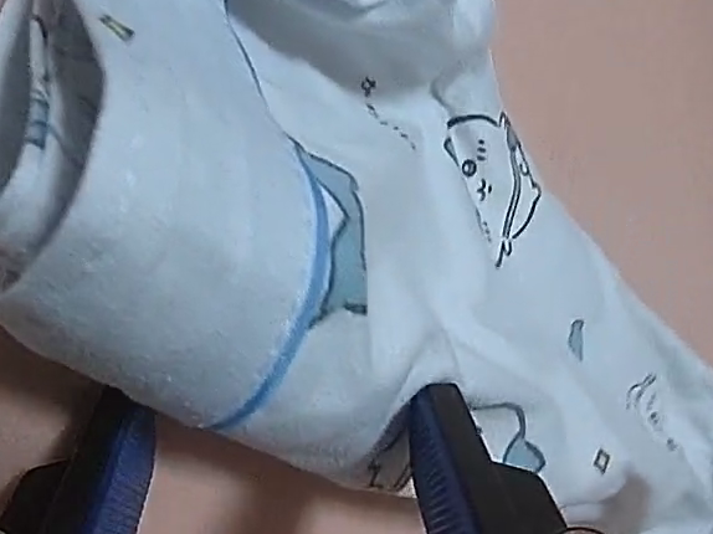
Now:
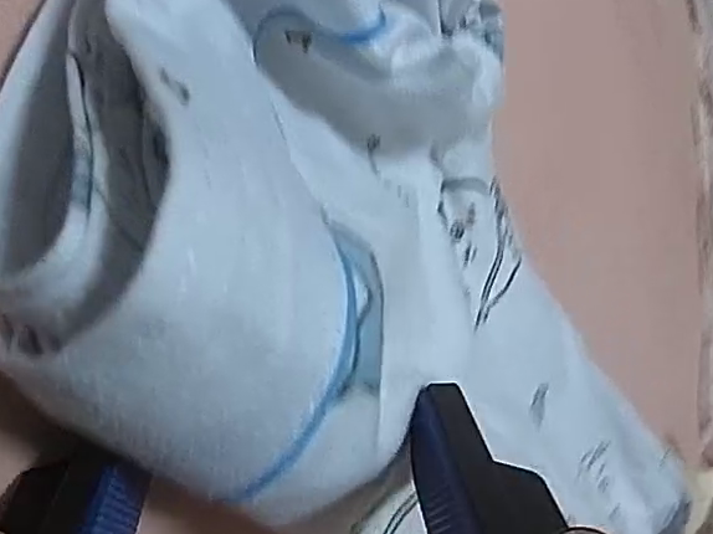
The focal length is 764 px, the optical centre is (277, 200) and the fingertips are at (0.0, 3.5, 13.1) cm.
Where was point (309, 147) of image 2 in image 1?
[291, 88]
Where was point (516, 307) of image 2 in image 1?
[541, 241]
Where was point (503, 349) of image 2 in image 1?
[530, 284]
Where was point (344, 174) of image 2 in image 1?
[333, 113]
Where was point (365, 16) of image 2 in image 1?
out of view
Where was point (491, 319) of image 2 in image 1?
[514, 254]
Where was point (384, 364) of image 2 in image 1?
[371, 290]
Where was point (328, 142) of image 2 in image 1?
[316, 85]
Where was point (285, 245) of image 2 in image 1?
[240, 167]
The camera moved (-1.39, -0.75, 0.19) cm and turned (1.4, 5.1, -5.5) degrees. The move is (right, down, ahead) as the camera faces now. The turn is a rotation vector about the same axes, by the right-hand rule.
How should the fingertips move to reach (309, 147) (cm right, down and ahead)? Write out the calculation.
In image 1: (291, 88)
Lens distortion: small
Corrected for the turn = (291, 88) rotated by (-1.4, -5.1, 5.5) degrees = (233, 105)
Parallax in x = 233 - 309 = -76 px
Pixels from centre = 233 - 277 = -44 px
Depth = (focal length * move right - pixels from centre * move ahead) / parallax = (764 * (-1.39) - (-44) * 0.19) / (-76) = (-1061.96 - (-8.36)) / (-76) = -1053.6 / (-76) = 13.9 cm
Right of the camera = (x - centre x) * depth / focal length = (309 - 277) * 13.9 / 764 = 0.6 cm
Down from the camera = (y - centre y) * depth / focal length = (147 - 200) * 13.9 / 764 = -1.0 cm
Offset = (right, down, depth) - fingertips = (0.6, -1.0, 13.9) - (0.0, 3.5, 13.1) = (0.6, -4.5, 0.8) cm
Is that point where the fingertips would close? no
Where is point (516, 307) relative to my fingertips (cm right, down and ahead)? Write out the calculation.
In image 1: (541, 241)
Lens distortion: small
Corrected for the turn = (541, 241) rotated by (-1.4, -5.1, 5.5) degrees = (462, 280)
Parallax in x = 462 - 516 = -54 px
Pixels from centre = 462 - 277 = 185 px
Depth = (focal length * move right - pixels from centre * move ahead) / parallax = (764 * (-1.39) - 185 * 0.19) / (-54) = (-1061.96 - 35.15) / (-54) = -1097.11 / (-54) = 20.3 cm
Right of the camera ≈ 6.6 cm
Down from the camera ≈ 3.0 cm
Offset = (right, down, depth) - fingertips = (6.6, 3.0, 20.3) - (0.0, 3.5, 13.1) = (6.6, -0.5, 7.2) cm
Is that point where the fingertips would close? no
